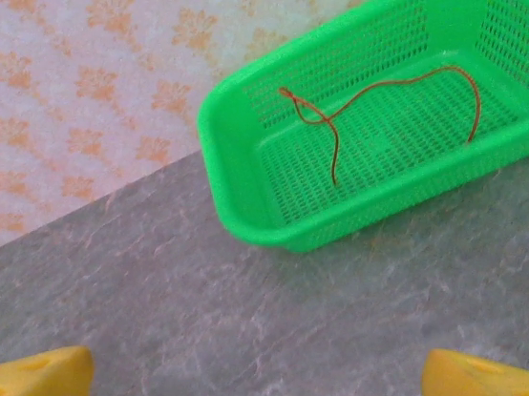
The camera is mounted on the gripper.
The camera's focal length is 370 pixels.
Compared with the jaws, the green basket near column 405, row 152 is off to the right.
Relative to the camera, the green basket near column 405, row 152 sits at a depth of 43 cm.
